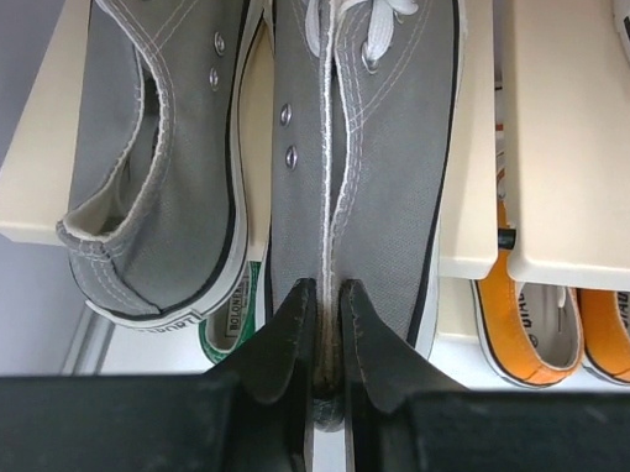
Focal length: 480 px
### What's the range from the camera to the spot at pixel (384, 223)? Answer in millimeters. Leave out the unit.
151

### Find the distance between the spot at pixel (596, 377) and the camera. Answer in millimeters. Leave out the unit.
365

### Let me know the depth of the spot at pixel (282, 224). Answer in millimeters. Leave out the unit.
148

### What distance separates the spot at pixel (596, 377) from the spot at pixel (245, 85)? Answer in millimeters. Leave out the unit.
338

### What's the z-distance of the spot at pixel (245, 85) from the camera? Answer in millimeters. Leave out the unit.
223

